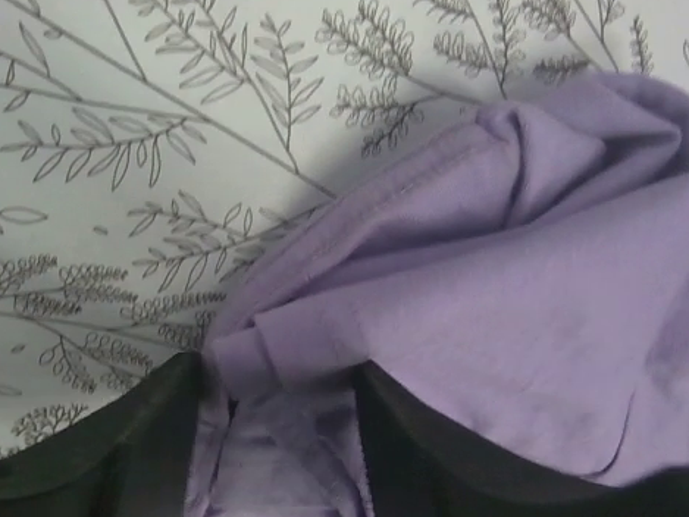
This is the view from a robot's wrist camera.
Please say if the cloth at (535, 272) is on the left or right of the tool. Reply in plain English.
Right.
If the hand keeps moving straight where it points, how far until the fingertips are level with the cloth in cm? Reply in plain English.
Approximately 1.0 centimeters.
